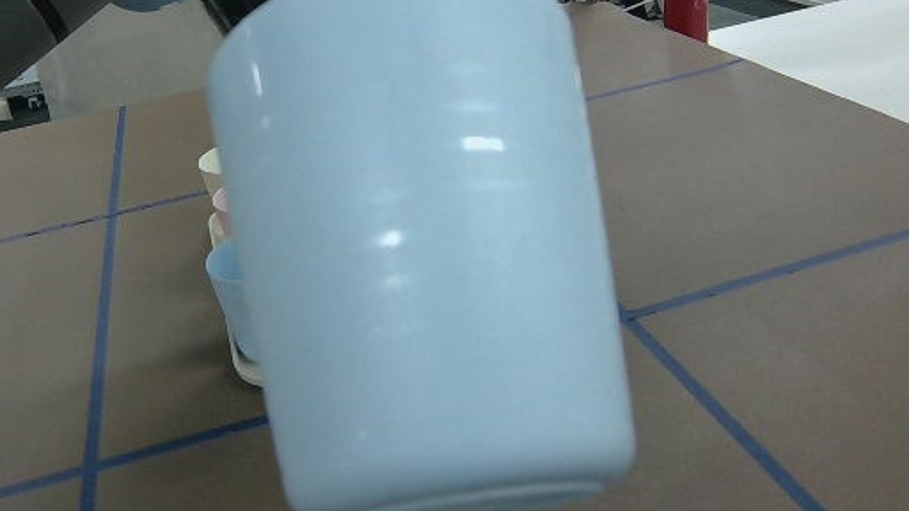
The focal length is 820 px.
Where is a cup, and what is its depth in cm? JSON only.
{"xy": [434, 311], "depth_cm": 14.8}
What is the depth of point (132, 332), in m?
0.70
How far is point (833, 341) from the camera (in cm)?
55.3
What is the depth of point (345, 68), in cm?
16.3
